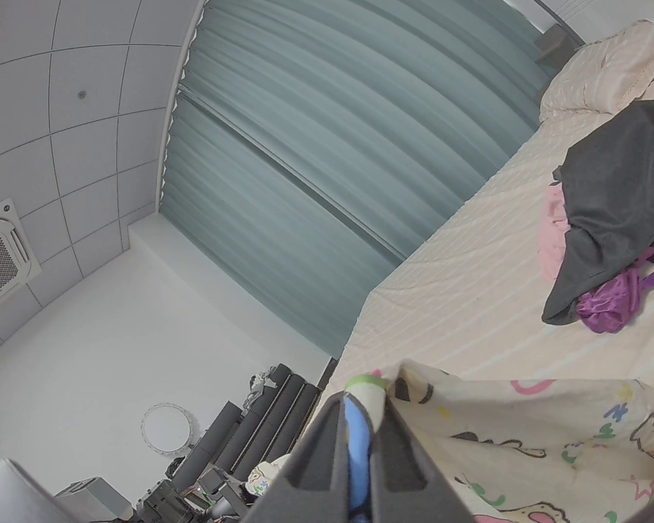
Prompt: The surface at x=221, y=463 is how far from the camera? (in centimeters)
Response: 171.0 centimeters.

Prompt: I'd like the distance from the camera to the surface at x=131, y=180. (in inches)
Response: 88.1 inches.

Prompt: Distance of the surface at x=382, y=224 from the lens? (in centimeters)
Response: 177.9 centimeters.

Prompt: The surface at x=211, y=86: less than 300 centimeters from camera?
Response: Yes.

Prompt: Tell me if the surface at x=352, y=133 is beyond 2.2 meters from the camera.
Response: No.

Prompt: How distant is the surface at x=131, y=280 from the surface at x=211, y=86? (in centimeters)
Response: 231.8 centimeters.

